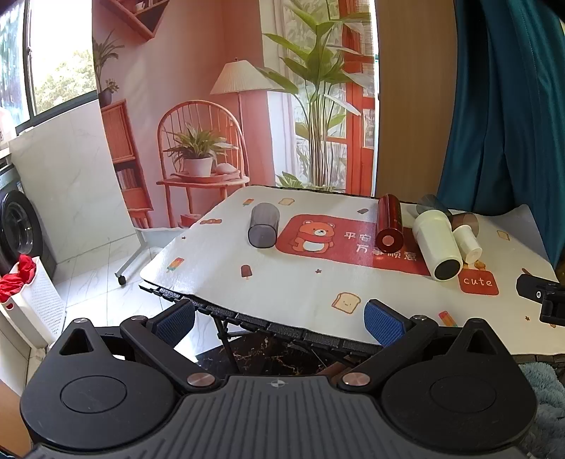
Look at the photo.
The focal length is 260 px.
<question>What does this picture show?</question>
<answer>A gripper's view of a pale table with a bear design and several cups lying on it, in front of a pink room backdrop and a dark teal curtain.</answer>
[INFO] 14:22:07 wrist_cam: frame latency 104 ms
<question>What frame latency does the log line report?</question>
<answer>104 ms</answer>
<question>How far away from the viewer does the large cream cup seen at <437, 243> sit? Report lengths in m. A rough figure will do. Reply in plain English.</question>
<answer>The large cream cup seen at <437, 243> is at a depth of 0.43 m.</answer>
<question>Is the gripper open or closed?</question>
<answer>Open</answer>
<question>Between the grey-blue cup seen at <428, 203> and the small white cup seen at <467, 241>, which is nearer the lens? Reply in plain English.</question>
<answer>Depth-wise, of the small white cup seen at <467, 241> and the grey-blue cup seen at <428, 203>, the nearer is the small white cup.</answer>
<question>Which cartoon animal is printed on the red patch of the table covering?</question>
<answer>A bear</answer>
